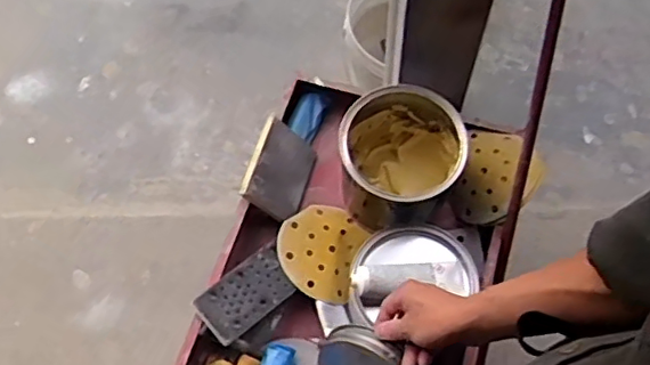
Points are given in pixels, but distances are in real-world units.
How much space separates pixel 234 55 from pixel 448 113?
3.503ft

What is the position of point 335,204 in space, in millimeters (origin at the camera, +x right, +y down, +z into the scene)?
(15, 31, 933)

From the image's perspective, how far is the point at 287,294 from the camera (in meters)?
0.833

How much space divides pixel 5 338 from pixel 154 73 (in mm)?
730

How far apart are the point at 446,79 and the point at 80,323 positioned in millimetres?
1063

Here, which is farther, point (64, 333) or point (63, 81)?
point (63, 81)

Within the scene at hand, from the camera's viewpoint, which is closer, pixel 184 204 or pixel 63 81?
pixel 184 204

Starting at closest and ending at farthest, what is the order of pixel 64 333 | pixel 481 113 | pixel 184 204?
pixel 64 333, pixel 184 204, pixel 481 113

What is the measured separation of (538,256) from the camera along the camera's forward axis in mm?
1486

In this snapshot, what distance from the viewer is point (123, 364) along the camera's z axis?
1515 mm

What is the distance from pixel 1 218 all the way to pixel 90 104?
0.356 m

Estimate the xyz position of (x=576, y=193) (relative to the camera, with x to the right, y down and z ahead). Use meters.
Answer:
(0.604, 0.026, 1.605)

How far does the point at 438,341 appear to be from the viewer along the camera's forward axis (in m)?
0.650

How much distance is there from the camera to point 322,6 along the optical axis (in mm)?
1801

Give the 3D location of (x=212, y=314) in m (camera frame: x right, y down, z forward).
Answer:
(-0.135, 0.158, 0.801)

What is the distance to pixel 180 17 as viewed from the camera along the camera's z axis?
1799mm

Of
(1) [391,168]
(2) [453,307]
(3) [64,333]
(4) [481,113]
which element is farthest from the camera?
(4) [481,113]

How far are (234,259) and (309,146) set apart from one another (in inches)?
7.54

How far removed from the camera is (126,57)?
177.0 cm

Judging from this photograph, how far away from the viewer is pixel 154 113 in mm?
1692

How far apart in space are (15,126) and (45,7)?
32.0 centimetres

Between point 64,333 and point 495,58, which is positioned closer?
point 64,333

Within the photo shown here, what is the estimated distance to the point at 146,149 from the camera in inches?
66.25
